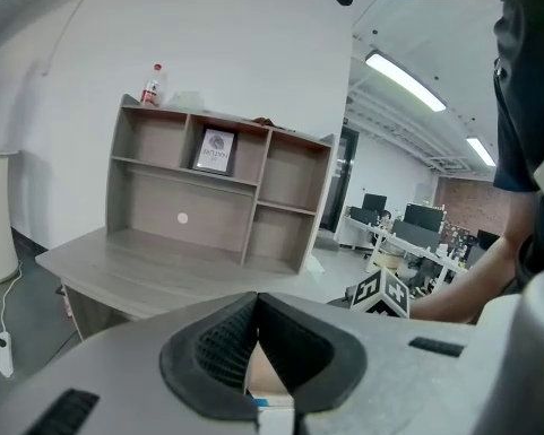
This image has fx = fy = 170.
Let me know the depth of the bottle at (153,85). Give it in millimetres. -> 491 millimetres
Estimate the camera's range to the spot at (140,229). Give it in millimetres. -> 681 millimetres
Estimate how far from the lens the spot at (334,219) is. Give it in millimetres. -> 3678 millimetres
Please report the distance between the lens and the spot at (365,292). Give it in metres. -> 0.235 metres
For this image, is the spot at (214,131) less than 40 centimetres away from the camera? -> no
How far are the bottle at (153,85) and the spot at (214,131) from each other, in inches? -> 13.5 inches
